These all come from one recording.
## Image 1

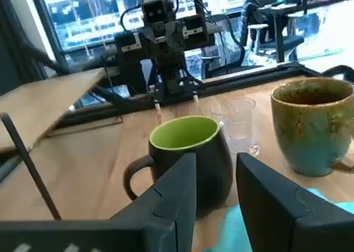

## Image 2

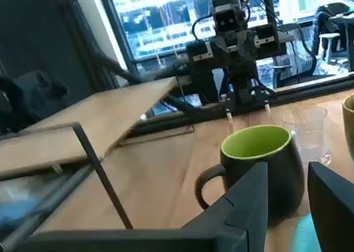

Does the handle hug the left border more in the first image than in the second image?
Yes.
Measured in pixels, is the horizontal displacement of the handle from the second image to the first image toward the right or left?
Left.
